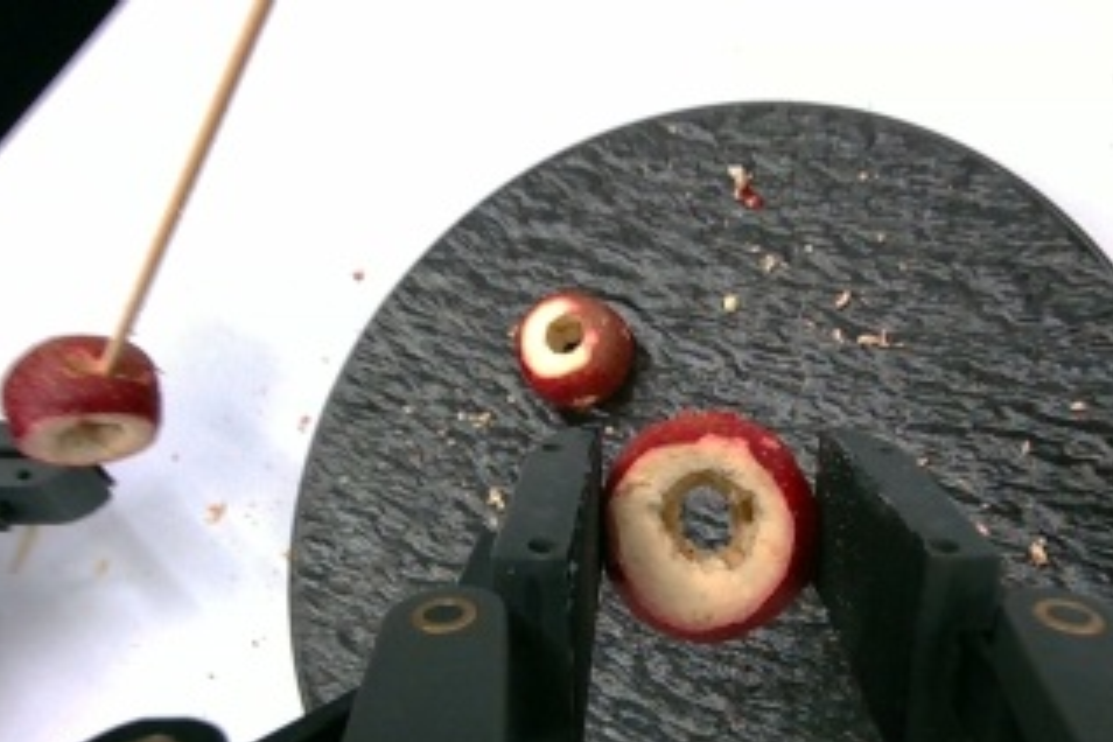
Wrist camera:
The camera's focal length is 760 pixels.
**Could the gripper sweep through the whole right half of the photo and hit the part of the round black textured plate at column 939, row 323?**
Yes

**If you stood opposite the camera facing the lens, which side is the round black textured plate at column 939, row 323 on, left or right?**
Left

